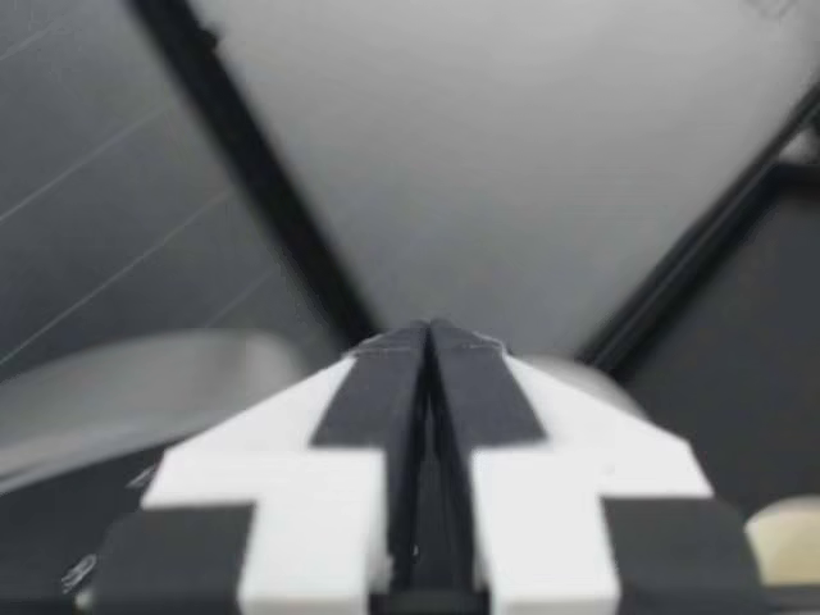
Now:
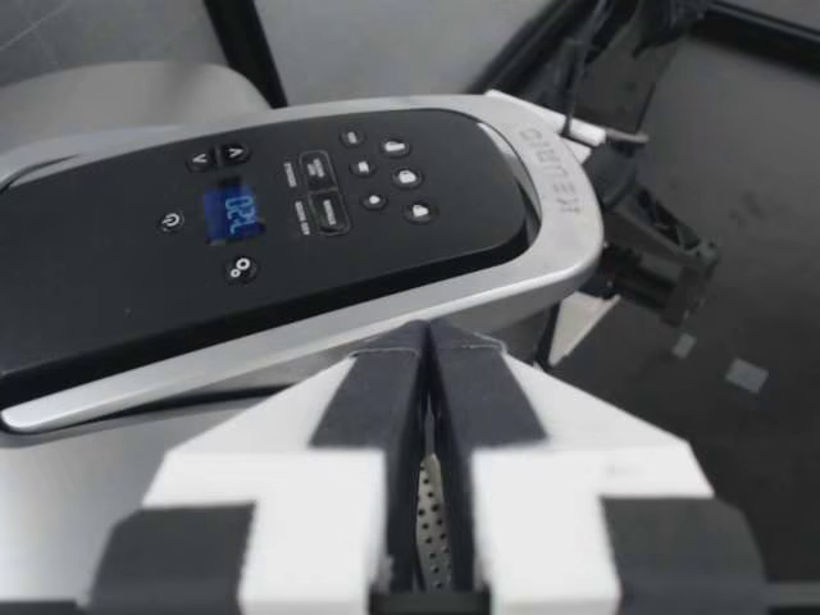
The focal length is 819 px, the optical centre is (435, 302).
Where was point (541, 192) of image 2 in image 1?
hidden
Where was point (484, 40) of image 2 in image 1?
[633, 250]
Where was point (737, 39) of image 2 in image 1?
out of view
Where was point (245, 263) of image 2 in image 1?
out of view
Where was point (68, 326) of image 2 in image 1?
out of view
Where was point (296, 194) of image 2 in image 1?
hidden
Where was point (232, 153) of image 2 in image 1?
hidden
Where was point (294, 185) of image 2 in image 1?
hidden
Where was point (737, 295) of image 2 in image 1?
out of view
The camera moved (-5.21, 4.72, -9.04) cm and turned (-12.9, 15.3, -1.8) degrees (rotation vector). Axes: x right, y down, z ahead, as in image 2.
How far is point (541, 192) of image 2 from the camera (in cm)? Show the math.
In image 1: hidden, so can't triangulate
Depth ≈ 28.1 cm
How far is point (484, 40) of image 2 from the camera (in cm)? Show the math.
In image 1: (633, 250)
Lens distortion: small
Without the rotation = (633, 250) rotated by (12.9, -15.3, 1.8) degrees = (418, 65)
Parallax in x = 418 - 484 = -66 px
Pixels from centre = 418 - 435 = -17 px
Depth = (focal length * move right - pixels from centre * move ahead) / parallax = (819 * (-5.21) - (-17) * (-9.04)) / (-66) = (-4266.99 - 153.68) / (-66) = -4420.67 / (-66) = 67.0 cm
